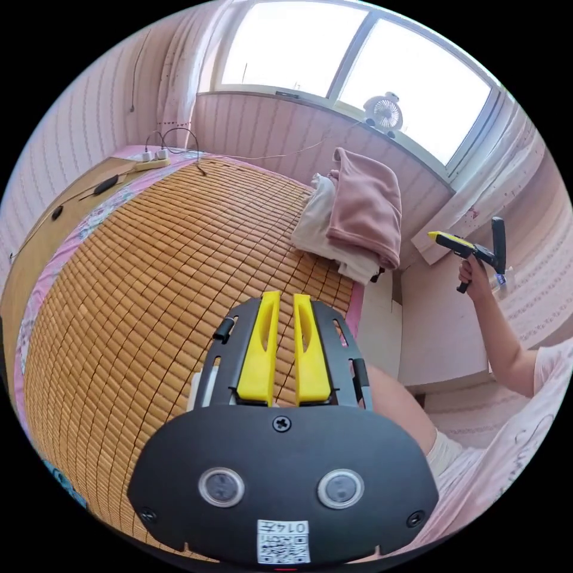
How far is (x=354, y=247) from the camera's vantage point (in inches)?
15.65

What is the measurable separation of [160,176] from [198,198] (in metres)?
0.336

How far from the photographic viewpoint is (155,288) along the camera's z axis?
314 millimetres

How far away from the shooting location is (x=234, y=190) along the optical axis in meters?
0.565

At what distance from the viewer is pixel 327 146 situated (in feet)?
3.181

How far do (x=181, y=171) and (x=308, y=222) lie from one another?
27.45 inches

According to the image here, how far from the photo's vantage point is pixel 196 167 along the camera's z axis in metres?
0.609

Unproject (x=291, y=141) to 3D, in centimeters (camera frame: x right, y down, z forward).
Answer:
(2.2, -119.7, 102.1)

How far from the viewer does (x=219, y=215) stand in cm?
47.8

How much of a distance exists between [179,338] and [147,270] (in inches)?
8.04

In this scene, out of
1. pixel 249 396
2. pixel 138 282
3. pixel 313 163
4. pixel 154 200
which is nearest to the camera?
pixel 249 396

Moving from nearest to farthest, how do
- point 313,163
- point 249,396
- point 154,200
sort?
point 249,396
point 154,200
point 313,163

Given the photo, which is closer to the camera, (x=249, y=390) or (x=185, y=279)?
(x=249, y=390)

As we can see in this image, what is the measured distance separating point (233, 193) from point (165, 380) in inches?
24.64

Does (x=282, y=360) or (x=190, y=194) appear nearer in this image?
(x=282, y=360)

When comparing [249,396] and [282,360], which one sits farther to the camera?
[282,360]

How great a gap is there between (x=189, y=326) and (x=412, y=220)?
1.643m

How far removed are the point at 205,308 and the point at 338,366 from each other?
32.5 cm

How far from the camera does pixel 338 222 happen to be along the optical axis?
14.86 inches

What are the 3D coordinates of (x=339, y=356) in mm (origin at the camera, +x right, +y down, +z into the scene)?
(24, 31, 75)

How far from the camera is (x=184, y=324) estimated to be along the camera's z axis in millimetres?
299

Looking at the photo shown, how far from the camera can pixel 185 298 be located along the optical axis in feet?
1.070

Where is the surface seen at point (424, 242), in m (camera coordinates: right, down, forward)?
(1.129, -0.421, 1.102)
